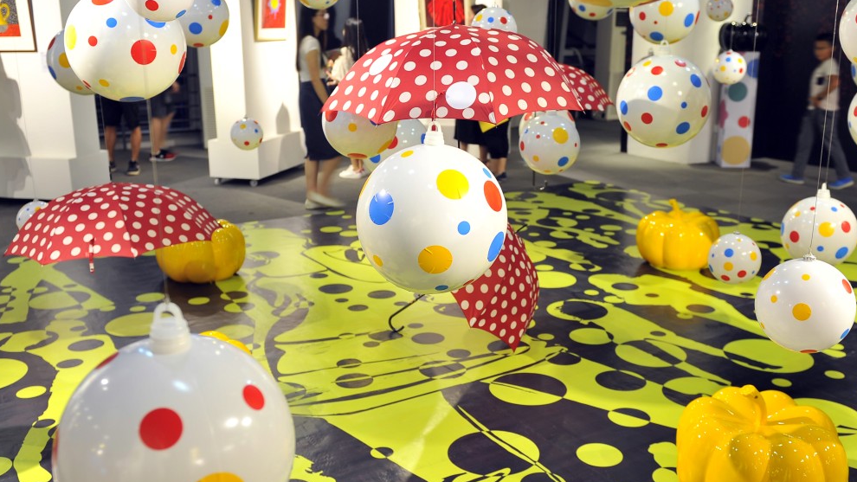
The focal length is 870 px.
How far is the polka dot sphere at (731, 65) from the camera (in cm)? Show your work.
Opposite edges: (710, 68), (747, 68)
Physical size ≈ 30.2 cm
Size in the image = 747 - 710 = 37 px
Depth = focal length · physical size / size in the image = 870 · 30.2 / 37 = 710.1 cm
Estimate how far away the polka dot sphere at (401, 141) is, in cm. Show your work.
Opposite edges: (365, 162), (426, 129)
Physical size ≈ 31.0 cm
Size in the image = √((426 - 365)² + (162 - 129)²) = 69 px
Depth = focal length · physical size / size in the image = 870 · 31.0 / 69 = 390.9 cm
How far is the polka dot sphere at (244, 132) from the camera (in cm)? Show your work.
Opposite edges: (229, 133), (263, 133)
Physical size ≈ 23.0 cm
Size in the image = 263 - 229 = 34 px
Depth = focal length · physical size / size in the image = 870 · 23.0 / 34 = 588.5 cm
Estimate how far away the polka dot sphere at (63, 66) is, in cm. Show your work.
Opposite edges: (56, 33), (87, 95)
Physical size ≈ 30.6 cm
Size in the image = √((87 - 56)² + (95 - 33)²) = 69 px
Depth = focal length · physical size / size in the image = 870 · 30.6 / 69 = 385.8 cm
